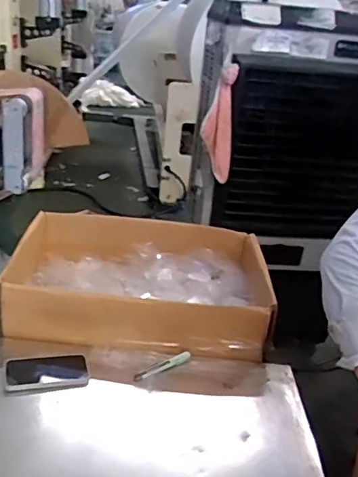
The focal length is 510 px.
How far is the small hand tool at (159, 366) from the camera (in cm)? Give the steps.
Edges: (133, 379), (190, 355)
True size parallel to the image plane: about 11.9 cm
Size in pixels = sqrt((190 - 133)^2 + (379 - 355)^2) = 62 px
Distance from the camera = focal length * true size / size in pixels = 510 * 11.9 / 62 = 97.9 cm
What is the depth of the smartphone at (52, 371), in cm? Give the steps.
Edges: (4, 376), (88, 369)
True size parallel to the image plane: about 15.2 cm
Size in pixels = sqrt((88 - 4)^2 + (376 - 369)^2) = 84 px
Distance from the camera = focal length * true size / size in pixels = 510 * 15.2 / 84 = 92.3 cm
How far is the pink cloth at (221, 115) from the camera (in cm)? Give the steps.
Edges: (230, 61), (218, 182)
True size parallel to the image plane: about 43.4 cm
Size in pixels = sqrt((230 - 218)^2 + (182 - 61)^2) = 122 px
Distance from the camera = focal length * true size / size in pixels = 510 * 43.4 / 122 = 181.4 cm
